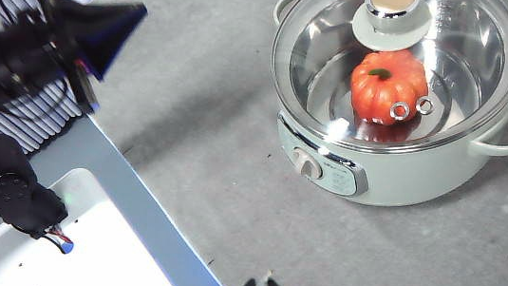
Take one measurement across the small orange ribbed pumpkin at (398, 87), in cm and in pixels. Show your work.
Real size: about 7.8 cm
Opposite edges: (350, 90), (427, 86)
Size in the image = sqrt((427 - 350)^2 + (90 - 86)^2) = 77 px
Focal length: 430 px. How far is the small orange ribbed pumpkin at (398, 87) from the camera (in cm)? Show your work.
Distance from the camera = focal length * real size / size in the image = 430 * 7.8 / 77 = 43.6 cm
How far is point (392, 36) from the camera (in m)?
0.387
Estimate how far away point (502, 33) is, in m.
0.409
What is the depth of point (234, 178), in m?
0.562
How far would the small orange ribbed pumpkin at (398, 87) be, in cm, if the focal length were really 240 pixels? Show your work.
Distance from the camera = focal length * real size / size in the image = 240 * 7.8 / 77 = 24.3 cm
